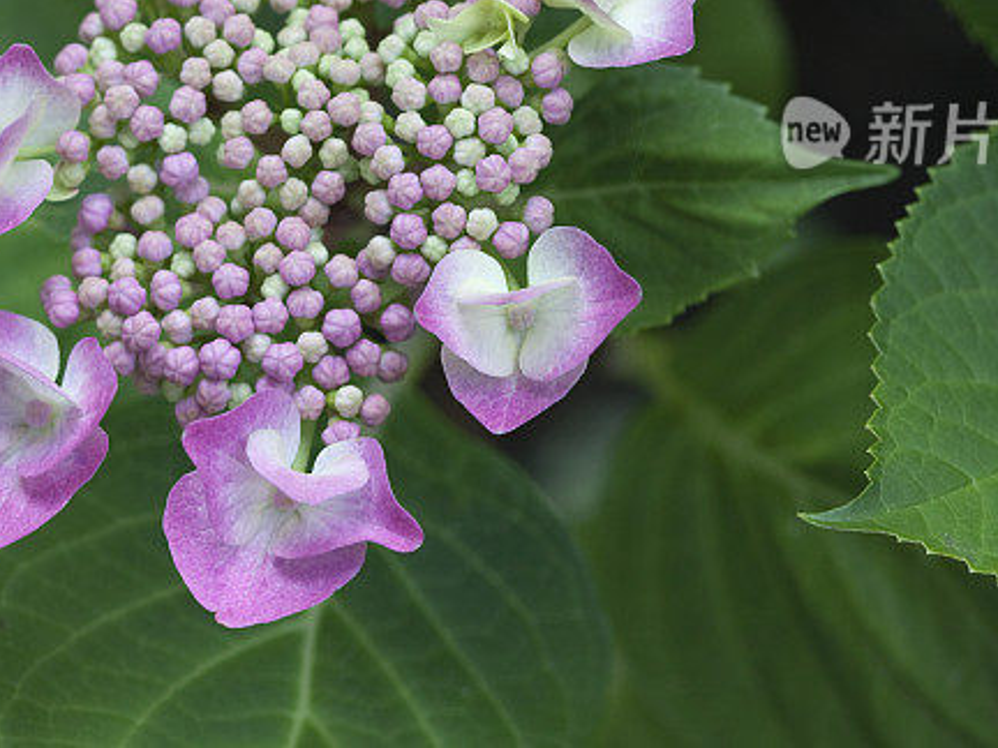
[request] is the pink petal located at (246, 566) closer than 18cm to the camera
Return a boolean.
[reply] false
[request] is the green leaf located at (818, 592) closer than 65cm to the camera
Return a boolean.
[reply] true
[request] is the lacecap hydrangea bloom located at (292, 146) closer than 10cm to the camera
Return a boolean.
[reply] false
